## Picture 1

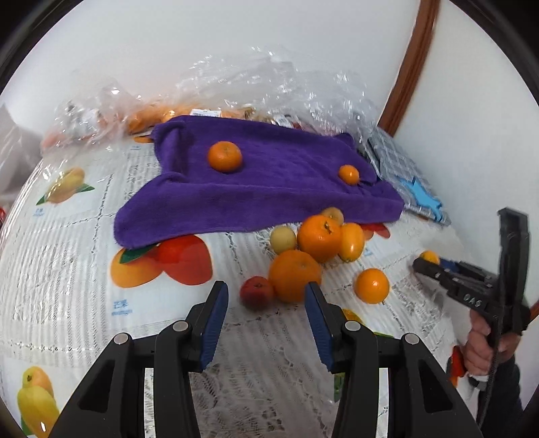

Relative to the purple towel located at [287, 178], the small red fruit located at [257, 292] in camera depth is closer.
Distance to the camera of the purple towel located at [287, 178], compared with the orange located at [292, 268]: farther.
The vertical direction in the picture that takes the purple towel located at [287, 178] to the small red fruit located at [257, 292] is down.
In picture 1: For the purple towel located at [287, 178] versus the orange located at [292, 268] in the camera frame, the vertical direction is up.
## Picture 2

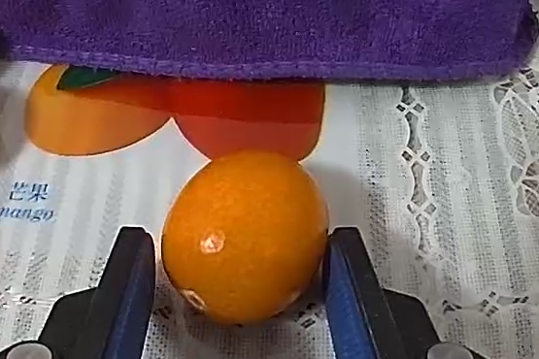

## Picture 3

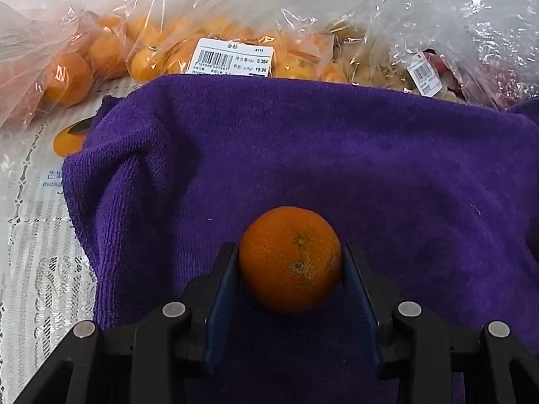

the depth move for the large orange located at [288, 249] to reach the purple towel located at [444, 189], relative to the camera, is farther
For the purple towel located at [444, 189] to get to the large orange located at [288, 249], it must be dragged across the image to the left.
